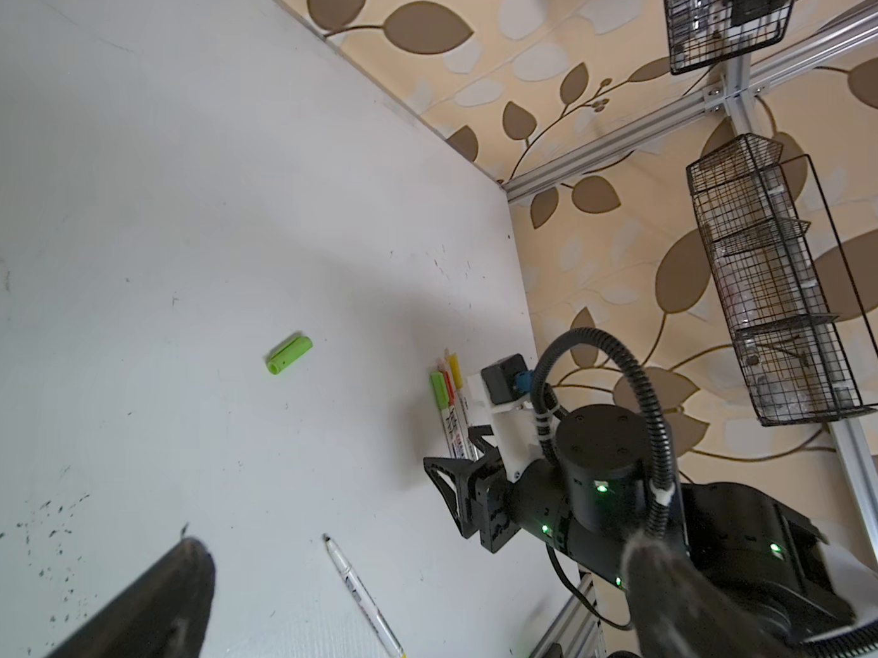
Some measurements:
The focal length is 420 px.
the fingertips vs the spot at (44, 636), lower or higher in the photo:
higher
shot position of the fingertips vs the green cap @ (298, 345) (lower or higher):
lower
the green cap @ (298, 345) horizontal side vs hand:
left
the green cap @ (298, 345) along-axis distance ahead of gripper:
9.0 inches
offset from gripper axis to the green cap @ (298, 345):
3.8 inches left, 3.1 inches down
